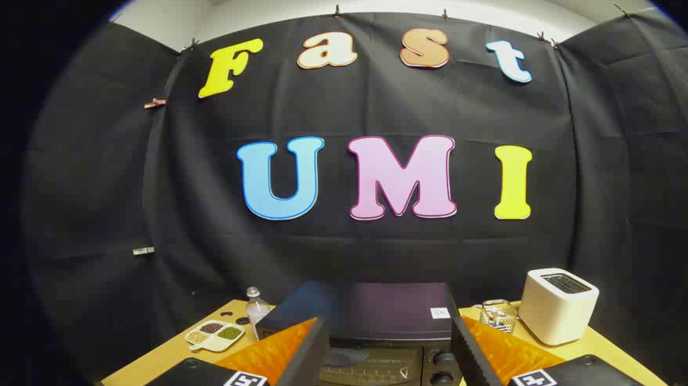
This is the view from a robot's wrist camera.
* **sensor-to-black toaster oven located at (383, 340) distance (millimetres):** 294
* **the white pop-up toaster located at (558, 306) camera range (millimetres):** 343
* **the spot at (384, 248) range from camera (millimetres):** 838
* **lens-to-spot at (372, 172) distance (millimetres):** 865
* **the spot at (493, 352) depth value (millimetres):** 75
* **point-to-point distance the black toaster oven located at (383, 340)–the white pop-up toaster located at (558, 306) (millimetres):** 403
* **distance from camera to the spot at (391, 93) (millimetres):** 874
